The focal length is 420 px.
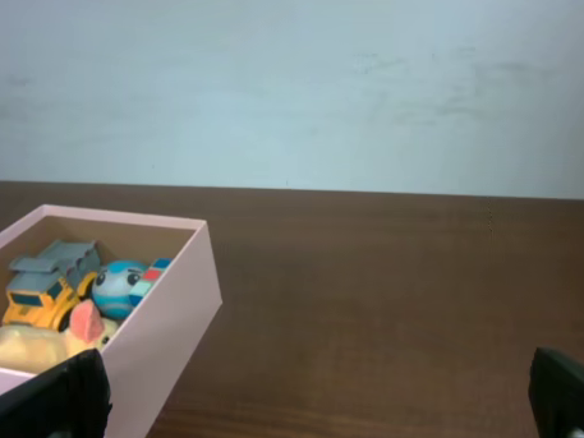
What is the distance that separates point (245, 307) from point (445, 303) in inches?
8.35

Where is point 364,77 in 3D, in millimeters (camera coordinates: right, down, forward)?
(101, -195, 567)

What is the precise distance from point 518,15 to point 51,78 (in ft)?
2.17

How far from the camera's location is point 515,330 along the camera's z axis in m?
0.40

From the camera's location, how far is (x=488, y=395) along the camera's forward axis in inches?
13.28

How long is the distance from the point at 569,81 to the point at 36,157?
0.83m

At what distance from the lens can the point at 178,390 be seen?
0.36 meters

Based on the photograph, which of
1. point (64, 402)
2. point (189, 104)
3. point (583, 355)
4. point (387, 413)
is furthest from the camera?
point (189, 104)

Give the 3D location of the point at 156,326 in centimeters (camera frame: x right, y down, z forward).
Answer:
(-10.5, 8.3, 32.4)

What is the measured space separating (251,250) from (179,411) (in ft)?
0.75

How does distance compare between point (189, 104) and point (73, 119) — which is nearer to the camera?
point (189, 104)

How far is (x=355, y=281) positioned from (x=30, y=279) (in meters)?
0.32

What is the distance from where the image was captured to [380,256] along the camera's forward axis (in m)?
0.51

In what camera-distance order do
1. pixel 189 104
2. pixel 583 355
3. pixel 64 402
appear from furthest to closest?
1. pixel 189 104
2. pixel 583 355
3. pixel 64 402

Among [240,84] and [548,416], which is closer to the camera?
[548,416]

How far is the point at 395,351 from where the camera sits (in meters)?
0.38

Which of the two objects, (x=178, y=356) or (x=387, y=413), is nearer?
(x=387, y=413)

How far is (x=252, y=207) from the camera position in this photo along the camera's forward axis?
24.73 inches

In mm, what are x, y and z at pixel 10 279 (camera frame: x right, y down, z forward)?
(-266, 57, 400)

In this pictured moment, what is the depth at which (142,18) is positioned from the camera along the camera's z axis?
0.57m

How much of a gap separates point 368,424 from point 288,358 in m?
0.10

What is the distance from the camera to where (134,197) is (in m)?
0.68

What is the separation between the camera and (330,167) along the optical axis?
64.7 cm
